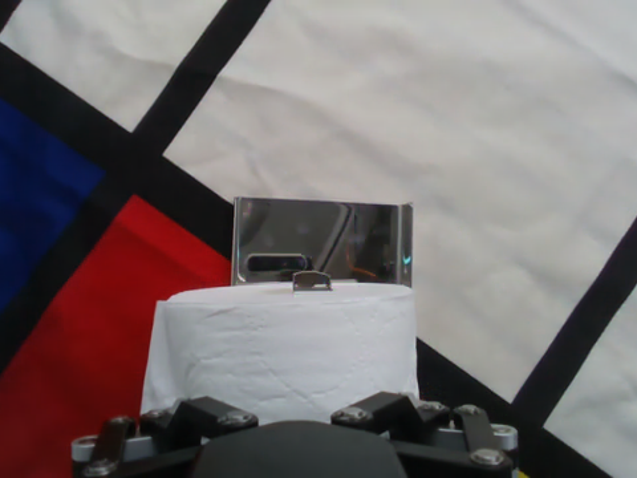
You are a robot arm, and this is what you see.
Camera-to-point at [347, 124] range, in inches? -> 13.6 inches.
i need the depth for the point at [567, 29]
In inches, please. -> 13.9 inches.
What's the range from the camera to the point at [48, 89], in inches? -> 13.4 inches.
What's the straight distance from the point at [430, 57] over to the point at [121, 35], in inches? -> 7.0 inches.
depth from camera for the point at [121, 35]
In inches, please. -> 13.5 inches.
From the camera, how far is the point at [430, 57], in inches? -> 13.7 inches.
Estimate the camera's range to the point at [250, 130]. In inches, please. -> 13.5 inches.
Tell me how far into the scene the point at [280, 82] sits, measured from the camera. In inches, please. -> 13.6 inches.
